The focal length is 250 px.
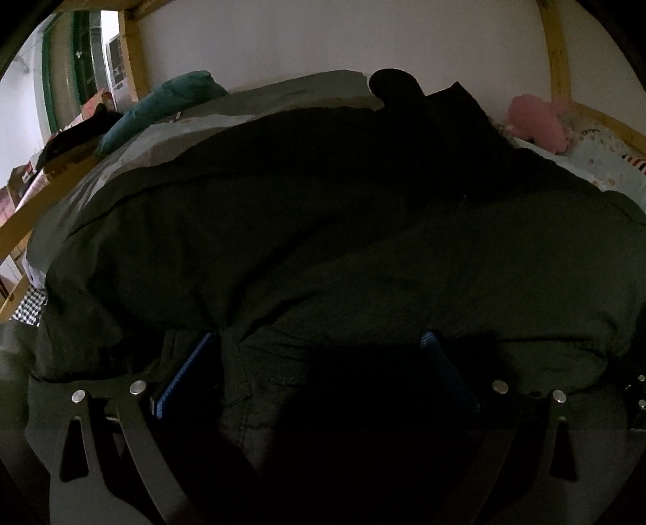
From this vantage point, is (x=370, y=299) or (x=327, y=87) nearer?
(x=370, y=299)

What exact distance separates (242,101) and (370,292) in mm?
648

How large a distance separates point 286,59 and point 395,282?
94.3cm

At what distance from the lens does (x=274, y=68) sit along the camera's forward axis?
678mm

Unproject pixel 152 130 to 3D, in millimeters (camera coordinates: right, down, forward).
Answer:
(-403, -326, 415)

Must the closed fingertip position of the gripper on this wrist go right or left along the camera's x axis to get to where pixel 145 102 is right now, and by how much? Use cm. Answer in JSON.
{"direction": "left", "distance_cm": 48.2}

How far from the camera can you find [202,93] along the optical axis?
1.639ft

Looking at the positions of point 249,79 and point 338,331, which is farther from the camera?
point 249,79

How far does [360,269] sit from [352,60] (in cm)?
92.0

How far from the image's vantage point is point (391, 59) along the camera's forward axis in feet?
2.114

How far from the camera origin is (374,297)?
0.407 feet

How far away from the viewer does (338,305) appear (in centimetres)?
12.2

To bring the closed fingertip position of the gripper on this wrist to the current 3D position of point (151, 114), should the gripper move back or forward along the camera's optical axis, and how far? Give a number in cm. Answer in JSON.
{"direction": "forward", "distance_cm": 31.1}

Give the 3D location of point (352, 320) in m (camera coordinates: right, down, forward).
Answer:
(0.014, 0.025, 0.120)

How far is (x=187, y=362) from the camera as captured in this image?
82 millimetres

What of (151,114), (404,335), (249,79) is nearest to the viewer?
(404,335)

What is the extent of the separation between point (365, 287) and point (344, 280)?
0.038 feet

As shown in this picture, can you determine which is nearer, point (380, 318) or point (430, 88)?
point (380, 318)

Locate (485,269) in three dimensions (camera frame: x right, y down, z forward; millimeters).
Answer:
(94, 1, 122)

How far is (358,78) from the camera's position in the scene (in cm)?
56.1

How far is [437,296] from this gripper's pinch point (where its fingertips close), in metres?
0.065

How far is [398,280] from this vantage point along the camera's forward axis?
0.127 meters

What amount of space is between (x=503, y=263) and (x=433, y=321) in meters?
0.058

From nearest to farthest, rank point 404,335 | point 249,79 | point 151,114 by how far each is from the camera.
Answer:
point 404,335, point 151,114, point 249,79

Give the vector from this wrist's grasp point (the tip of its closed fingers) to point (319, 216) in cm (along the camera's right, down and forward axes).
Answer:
(-0.2, -6.4, 0.9)

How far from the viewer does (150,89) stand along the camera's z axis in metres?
0.645

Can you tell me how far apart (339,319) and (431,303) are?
5.0cm
